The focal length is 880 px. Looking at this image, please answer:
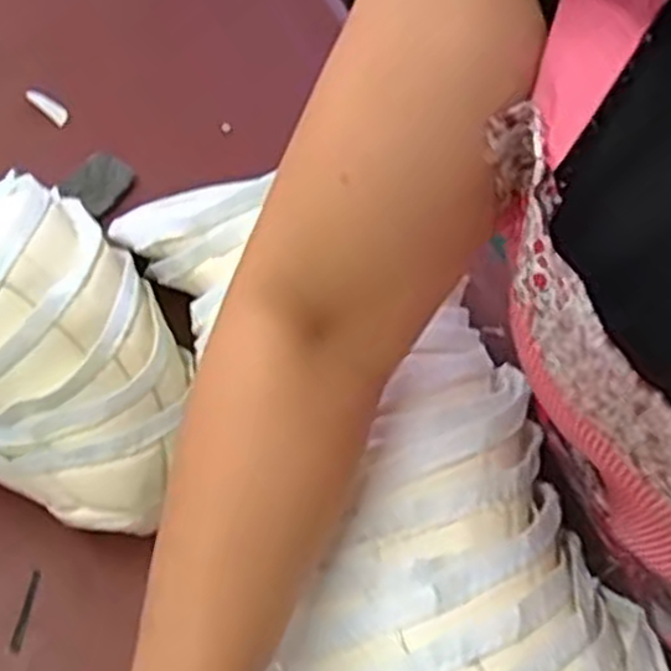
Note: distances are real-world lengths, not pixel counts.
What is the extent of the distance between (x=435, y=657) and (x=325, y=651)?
0.053 meters

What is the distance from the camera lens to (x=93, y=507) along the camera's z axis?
1.696ft

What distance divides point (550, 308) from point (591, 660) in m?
0.207

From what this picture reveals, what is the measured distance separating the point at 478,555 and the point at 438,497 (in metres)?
0.032

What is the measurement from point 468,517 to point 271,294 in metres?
0.161

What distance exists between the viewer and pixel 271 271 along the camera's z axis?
1.199 ft

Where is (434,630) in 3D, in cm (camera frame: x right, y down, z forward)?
(4.2, 13.4, 41.5)

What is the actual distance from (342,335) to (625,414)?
0.131 meters

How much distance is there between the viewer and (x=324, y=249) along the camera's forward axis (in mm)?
359

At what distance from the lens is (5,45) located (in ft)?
2.829

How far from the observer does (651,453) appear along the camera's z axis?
0.284m

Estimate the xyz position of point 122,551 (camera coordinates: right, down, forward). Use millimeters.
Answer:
(-142, 143, 567)

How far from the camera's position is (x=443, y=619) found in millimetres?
418

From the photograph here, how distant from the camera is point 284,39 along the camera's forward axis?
38.86 inches

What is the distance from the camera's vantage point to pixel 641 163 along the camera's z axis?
258mm

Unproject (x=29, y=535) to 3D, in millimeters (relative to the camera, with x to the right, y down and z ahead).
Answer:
(-203, 133, 555)

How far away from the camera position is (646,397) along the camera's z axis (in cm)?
25.7
